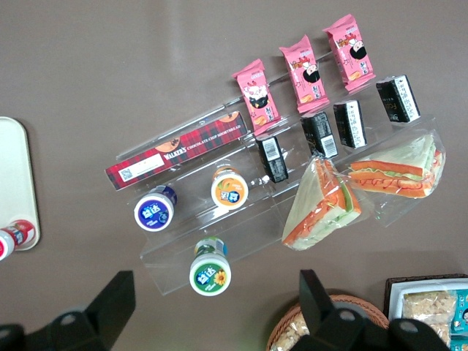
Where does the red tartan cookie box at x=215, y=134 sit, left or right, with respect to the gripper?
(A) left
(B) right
(A)
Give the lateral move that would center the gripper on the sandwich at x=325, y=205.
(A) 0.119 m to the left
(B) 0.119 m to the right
(B)
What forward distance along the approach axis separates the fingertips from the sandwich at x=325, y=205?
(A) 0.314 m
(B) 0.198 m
(B)
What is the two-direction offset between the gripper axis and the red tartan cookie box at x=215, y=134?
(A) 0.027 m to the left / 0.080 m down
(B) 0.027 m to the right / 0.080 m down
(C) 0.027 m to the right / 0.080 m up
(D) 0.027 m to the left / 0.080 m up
(D)
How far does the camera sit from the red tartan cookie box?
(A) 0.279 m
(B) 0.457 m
(B)
